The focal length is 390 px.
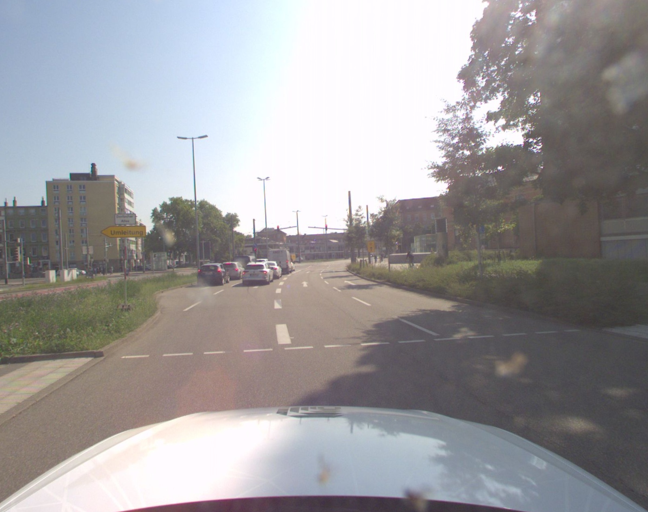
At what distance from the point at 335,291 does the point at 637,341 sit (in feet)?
40.9

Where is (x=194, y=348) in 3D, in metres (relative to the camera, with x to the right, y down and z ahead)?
(-2.30, 1.61, 6.83)

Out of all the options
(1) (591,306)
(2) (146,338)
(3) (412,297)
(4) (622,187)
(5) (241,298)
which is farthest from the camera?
(4) (622,187)

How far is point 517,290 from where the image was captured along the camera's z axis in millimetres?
10794

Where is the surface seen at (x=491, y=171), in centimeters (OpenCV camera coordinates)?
(574, -289, 1399)

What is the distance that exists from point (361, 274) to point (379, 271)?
498cm

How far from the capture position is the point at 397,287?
793 inches

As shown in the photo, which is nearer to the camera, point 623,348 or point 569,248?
point 623,348

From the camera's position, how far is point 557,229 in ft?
103

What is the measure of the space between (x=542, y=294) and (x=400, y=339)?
4.34 m

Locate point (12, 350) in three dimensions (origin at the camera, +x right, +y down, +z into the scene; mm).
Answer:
(-5184, 1549, 6246)

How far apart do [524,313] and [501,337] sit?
300 cm

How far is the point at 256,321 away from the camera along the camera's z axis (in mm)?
9881

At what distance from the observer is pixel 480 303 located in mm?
12074

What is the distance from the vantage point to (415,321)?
9.39m

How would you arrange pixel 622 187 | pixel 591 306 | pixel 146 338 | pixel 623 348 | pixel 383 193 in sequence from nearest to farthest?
pixel 623 348
pixel 146 338
pixel 591 306
pixel 622 187
pixel 383 193

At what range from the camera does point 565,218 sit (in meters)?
30.9

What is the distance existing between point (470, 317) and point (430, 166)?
20.0ft

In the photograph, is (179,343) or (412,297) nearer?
(179,343)

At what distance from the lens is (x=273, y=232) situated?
183 ft

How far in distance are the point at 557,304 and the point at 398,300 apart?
17.7 ft

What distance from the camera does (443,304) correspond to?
41.9 feet
